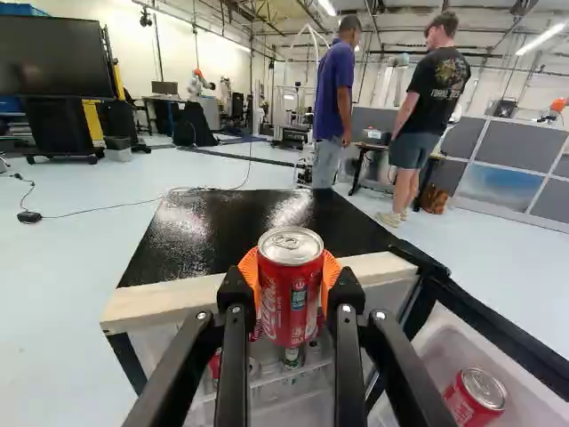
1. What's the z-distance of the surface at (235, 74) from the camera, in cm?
744.3 centimetres, roughly.
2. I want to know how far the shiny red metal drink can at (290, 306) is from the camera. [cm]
Its depth is about 17.3 centimetres.
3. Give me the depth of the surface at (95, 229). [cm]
It's roughly 170.7 centimetres from the lens.
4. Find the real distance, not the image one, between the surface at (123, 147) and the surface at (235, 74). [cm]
About 577.9 centimetres apart.
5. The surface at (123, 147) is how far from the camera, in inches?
About 132.3 inches.
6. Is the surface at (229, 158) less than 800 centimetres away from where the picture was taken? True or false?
true
